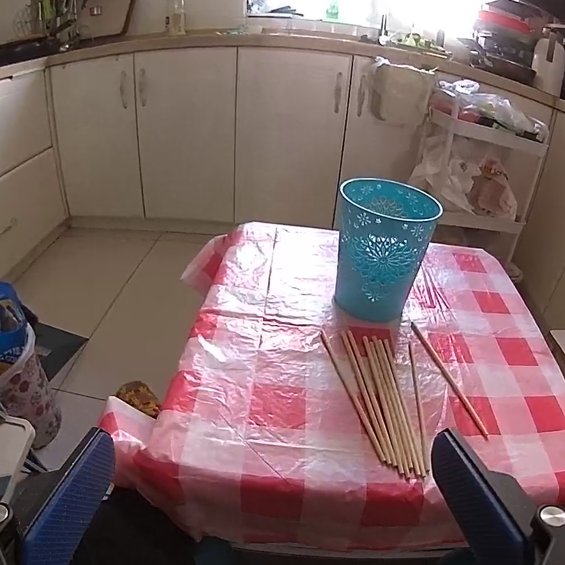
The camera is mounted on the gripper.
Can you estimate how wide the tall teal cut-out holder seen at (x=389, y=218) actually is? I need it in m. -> Something like 0.108m.
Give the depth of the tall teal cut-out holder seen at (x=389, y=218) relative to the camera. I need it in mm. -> The tall teal cut-out holder seen at (x=389, y=218) sits about 409mm away.
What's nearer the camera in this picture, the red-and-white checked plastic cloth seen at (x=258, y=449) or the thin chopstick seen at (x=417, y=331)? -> The red-and-white checked plastic cloth.
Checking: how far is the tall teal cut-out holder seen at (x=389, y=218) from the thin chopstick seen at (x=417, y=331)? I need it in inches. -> Around 6.7in.
